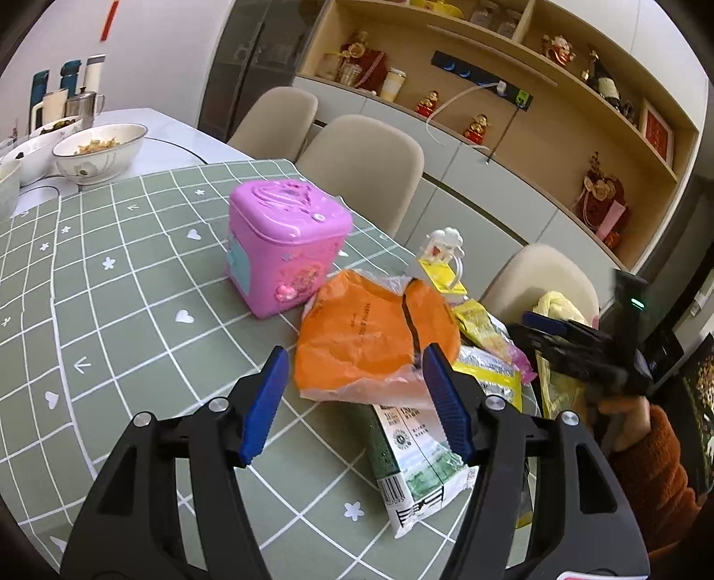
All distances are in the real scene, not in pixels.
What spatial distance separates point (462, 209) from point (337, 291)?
862 mm

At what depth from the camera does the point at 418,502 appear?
0.407 feet

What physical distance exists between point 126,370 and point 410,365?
0.19 meters

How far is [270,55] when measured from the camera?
1014 mm

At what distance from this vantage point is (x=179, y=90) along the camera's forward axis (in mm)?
1171

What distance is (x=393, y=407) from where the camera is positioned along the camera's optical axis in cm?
17.3

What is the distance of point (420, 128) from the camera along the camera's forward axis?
2.866 feet

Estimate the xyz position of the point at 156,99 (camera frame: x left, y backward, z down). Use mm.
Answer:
(1254, -1080, -1174)

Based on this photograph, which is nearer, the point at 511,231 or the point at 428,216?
the point at 511,231

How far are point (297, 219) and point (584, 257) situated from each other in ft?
3.43

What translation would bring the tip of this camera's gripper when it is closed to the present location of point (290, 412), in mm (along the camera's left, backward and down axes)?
(44, -41, 54)

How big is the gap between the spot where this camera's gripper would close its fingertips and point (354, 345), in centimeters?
3.6

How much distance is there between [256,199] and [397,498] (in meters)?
0.22

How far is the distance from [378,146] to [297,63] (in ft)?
2.37

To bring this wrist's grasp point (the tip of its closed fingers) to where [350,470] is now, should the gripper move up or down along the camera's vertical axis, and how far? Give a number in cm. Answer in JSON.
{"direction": "down", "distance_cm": 9.0}

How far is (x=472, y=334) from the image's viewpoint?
0.29m

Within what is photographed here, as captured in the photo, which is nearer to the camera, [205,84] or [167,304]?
[167,304]

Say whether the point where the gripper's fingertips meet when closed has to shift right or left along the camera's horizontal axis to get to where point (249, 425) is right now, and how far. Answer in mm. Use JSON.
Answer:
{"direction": "left", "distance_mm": 30}

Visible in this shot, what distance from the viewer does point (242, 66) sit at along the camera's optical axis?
1.10 m

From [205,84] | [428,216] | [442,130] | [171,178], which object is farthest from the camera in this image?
[205,84]

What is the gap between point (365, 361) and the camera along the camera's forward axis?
159 mm

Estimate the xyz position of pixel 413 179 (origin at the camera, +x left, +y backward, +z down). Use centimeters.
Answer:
(-18.1, -79.2, -32.5)

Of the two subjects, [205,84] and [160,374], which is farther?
[205,84]

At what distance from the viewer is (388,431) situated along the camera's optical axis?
0.15m

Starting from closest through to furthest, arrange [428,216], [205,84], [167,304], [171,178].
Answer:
1. [167,304]
2. [171,178]
3. [428,216]
4. [205,84]

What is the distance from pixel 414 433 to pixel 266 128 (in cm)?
122.4

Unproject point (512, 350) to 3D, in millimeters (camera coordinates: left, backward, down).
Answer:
(-189, -283, 79)
